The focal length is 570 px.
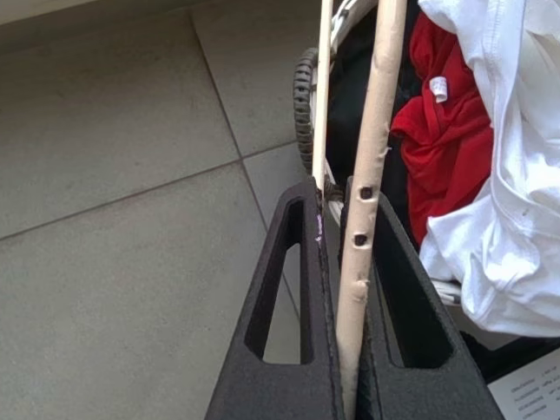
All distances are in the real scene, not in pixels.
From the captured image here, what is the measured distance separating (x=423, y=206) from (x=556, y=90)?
0.142 m

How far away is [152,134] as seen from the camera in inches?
30.96

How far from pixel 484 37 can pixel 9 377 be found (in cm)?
67.4

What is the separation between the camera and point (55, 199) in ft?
2.475

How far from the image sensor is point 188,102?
2.625ft

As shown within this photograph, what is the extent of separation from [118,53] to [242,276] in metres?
0.353

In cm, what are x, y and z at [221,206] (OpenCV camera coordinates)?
(-8.2, -0.6, 79.2)

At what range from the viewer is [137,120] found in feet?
2.573

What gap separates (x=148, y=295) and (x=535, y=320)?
1.611ft

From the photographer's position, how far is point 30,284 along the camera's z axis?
0.737 m

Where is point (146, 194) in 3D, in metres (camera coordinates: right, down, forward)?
(-0.184, -0.021, 0.776)

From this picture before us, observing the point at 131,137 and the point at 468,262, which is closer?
the point at 468,262

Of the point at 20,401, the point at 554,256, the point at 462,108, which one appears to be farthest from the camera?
the point at 20,401

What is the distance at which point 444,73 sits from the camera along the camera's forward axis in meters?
0.511

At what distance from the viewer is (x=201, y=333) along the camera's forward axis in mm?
766

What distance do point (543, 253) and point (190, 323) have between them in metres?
0.482

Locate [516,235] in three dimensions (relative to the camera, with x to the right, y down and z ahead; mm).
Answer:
(177, 19, 427)

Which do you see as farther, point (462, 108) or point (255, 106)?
point (255, 106)

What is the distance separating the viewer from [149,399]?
745 mm

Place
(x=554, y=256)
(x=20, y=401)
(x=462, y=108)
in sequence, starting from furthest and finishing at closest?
(x=20, y=401) → (x=462, y=108) → (x=554, y=256)

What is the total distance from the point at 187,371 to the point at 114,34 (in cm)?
47.4

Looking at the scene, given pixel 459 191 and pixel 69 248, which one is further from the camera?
pixel 69 248

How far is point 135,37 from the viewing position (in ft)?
2.605
